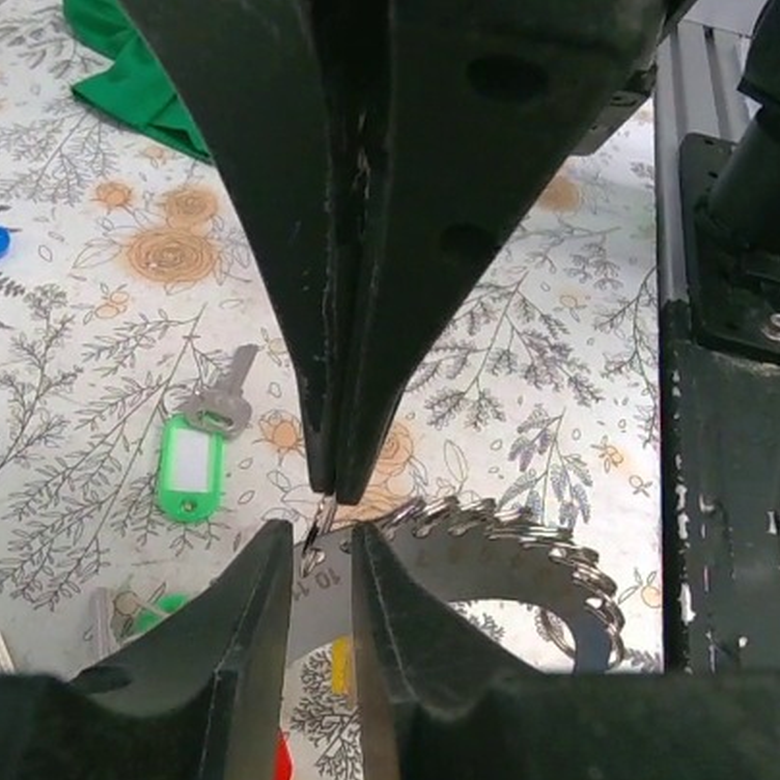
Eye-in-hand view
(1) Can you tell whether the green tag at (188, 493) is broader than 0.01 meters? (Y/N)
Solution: Y
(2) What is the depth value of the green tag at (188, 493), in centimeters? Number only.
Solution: 27.1
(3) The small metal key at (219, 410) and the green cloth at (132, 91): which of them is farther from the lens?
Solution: green cloth
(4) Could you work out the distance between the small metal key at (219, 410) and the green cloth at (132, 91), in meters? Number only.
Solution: 0.235
